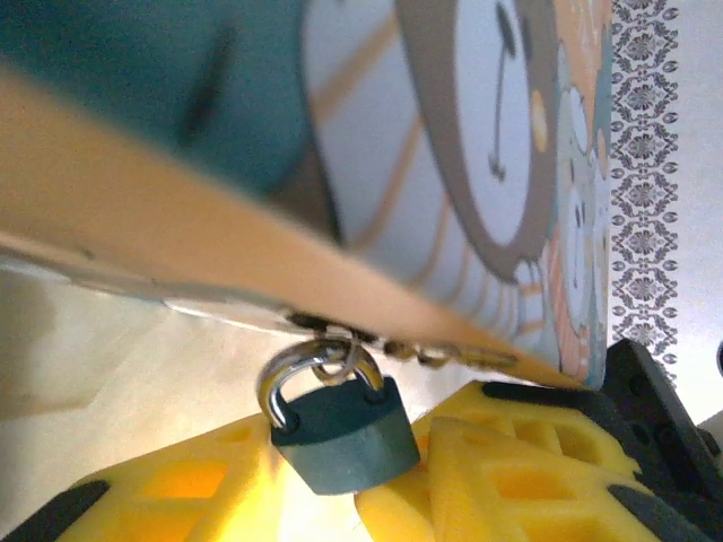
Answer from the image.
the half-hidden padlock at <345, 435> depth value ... 7.6cm.
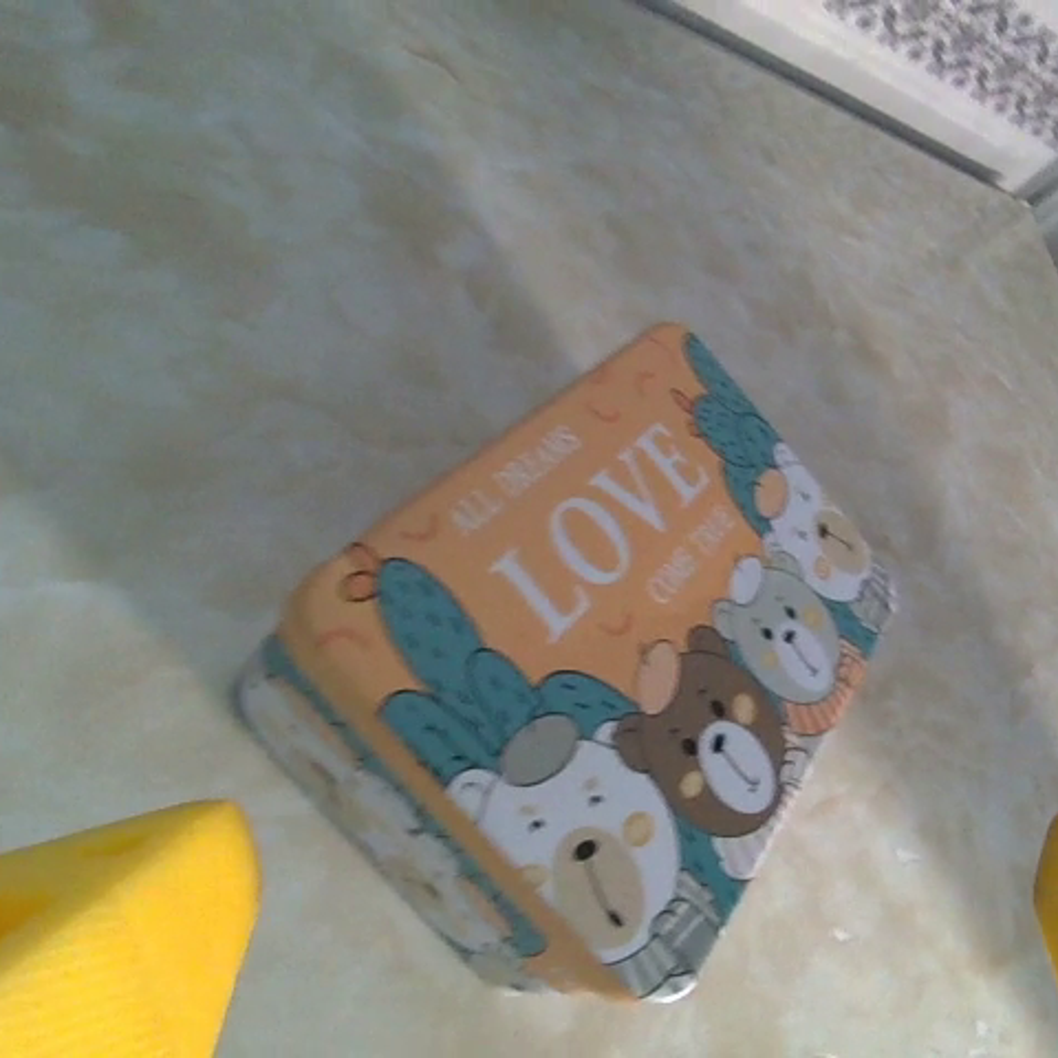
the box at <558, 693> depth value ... 21.0cm.
